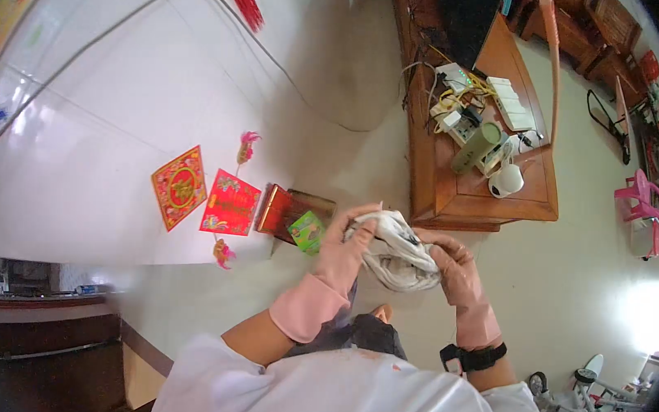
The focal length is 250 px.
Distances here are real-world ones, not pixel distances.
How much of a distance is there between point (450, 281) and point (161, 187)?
56.9 centimetres

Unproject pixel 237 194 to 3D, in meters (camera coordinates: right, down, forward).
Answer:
(-0.299, -0.037, 0.781)

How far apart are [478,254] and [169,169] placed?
4.367 feet

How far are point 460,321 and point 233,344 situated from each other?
33.3cm

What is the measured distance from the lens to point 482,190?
2.054 ft

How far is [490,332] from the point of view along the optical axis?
284 mm

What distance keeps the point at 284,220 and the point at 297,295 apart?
85.3 centimetres

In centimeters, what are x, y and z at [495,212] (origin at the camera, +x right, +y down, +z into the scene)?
(47.6, 1.6, 60.5)

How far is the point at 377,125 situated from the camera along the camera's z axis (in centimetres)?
127.7

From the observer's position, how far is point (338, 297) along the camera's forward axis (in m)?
0.308

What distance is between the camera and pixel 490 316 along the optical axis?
0.963 feet

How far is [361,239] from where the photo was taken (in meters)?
0.327

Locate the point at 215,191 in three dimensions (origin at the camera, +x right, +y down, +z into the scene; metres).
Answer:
(-0.321, -0.042, 0.657)

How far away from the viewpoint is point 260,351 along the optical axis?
10.55 inches

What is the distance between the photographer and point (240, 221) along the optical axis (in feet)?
2.777

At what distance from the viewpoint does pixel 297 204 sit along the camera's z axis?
122.6 cm
